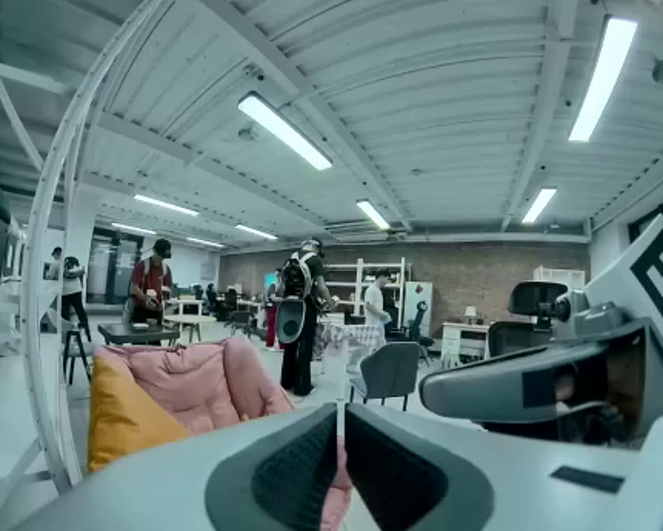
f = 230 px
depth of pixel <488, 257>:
13.8 feet
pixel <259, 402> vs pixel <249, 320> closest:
pixel <259, 402>
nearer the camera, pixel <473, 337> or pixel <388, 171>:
pixel <388, 171>
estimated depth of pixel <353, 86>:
5.8 feet
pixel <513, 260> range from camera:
13.1 feet
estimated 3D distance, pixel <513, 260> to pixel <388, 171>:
10.6 feet
